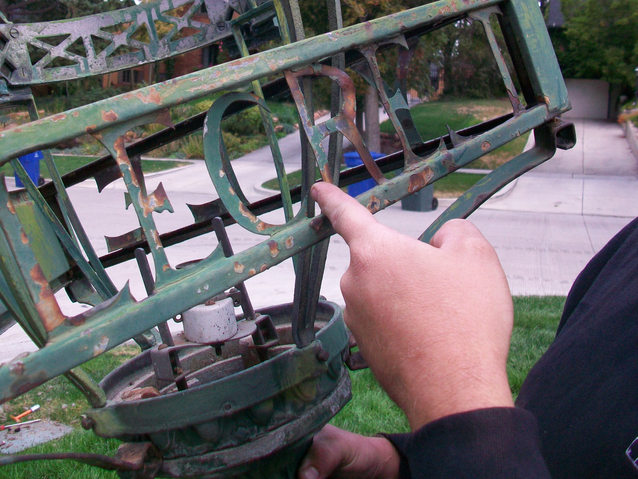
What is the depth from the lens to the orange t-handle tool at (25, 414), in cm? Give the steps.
Edges: (13, 419), (40, 406)
Actual size across the line of sight ≈ 16.7 cm
Apparent size = √((40 - 13)² + (419 - 406)²) = 30 px
Focal length ≈ 680 px
Depth = focal length · actual size / apparent size = 680 · 16.7 / 30 = 378.5 cm
